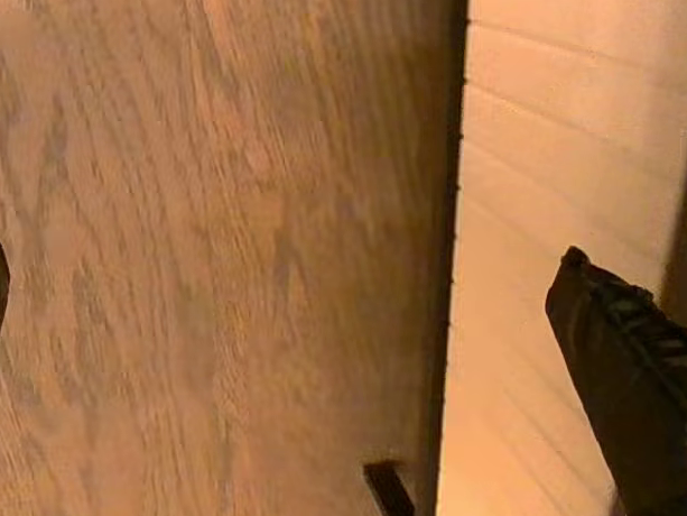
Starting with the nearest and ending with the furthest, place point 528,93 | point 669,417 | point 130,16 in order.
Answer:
point 669,417 < point 528,93 < point 130,16

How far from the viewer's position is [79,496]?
453 mm

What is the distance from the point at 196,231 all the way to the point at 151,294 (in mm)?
47

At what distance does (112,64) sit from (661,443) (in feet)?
1.082

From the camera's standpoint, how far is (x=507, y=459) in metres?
0.306

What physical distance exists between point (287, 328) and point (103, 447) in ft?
0.468

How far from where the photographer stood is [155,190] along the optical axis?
394 mm

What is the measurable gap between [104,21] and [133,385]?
0.213 metres

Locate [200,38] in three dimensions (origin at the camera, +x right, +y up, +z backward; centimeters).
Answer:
(-7.5, 11.3, -37.3)

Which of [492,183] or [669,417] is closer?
[669,417]

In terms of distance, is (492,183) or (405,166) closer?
(492,183)

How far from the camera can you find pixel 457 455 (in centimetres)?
35.5

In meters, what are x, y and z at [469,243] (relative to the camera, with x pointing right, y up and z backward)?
(0.050, 0.005, -0.315)

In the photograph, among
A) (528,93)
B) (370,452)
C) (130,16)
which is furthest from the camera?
(370,452)

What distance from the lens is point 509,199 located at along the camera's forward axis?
0.277 metres

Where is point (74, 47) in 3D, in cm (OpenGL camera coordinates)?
(-13.5, 10.6, -35.4)

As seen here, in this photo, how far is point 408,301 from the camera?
472 millimetres

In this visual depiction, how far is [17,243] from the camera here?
14.92 inches

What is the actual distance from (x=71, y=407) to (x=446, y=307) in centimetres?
24.1

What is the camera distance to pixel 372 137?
42.3 cm

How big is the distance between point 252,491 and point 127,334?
0.506 feet

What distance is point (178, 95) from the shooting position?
1.247 ft

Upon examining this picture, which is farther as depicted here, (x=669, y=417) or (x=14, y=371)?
(x=14, y=371)
